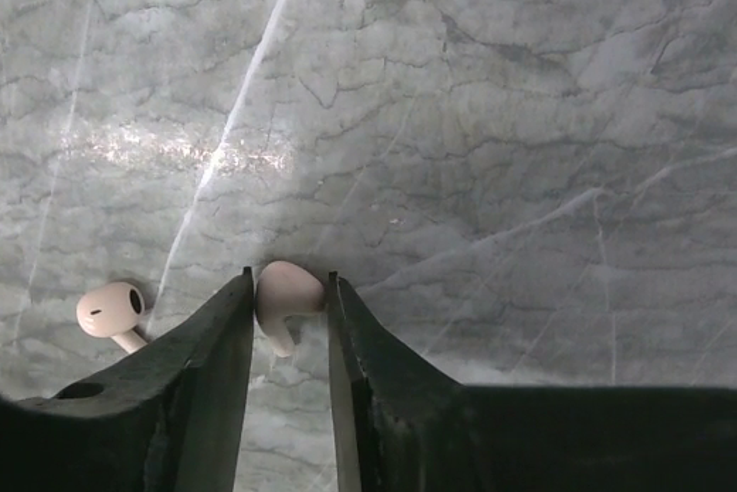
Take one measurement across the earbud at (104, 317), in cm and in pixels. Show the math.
Real size ≈ 1.7 cm
Endpoints: (77, 317), (139, 317)
Size in the image = 139 − 77 = 62 px
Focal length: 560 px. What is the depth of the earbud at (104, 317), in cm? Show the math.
Distance from the camera = focal length × real size / size in the image = 560 × 1.7 / 62 = 15.4 cm
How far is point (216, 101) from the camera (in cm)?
13.7
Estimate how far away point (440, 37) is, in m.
0.12
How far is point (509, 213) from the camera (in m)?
0.13
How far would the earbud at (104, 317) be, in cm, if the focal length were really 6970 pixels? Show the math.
Distance from the camera = focal length × real size / size in the image = 6970 × 1.7 / 62 = 191.1 cm
